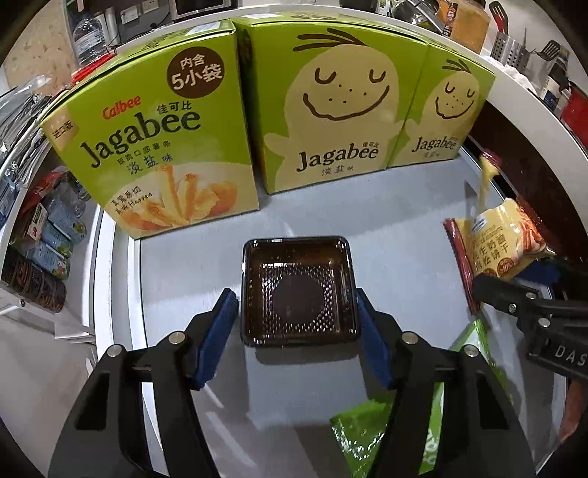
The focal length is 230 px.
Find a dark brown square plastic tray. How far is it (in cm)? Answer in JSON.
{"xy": [298, 284], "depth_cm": 10.8}
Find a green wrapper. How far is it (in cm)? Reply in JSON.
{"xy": [358, 428], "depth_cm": 7.2}
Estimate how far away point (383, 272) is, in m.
0.13
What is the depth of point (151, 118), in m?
0.07
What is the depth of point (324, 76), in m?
0.09
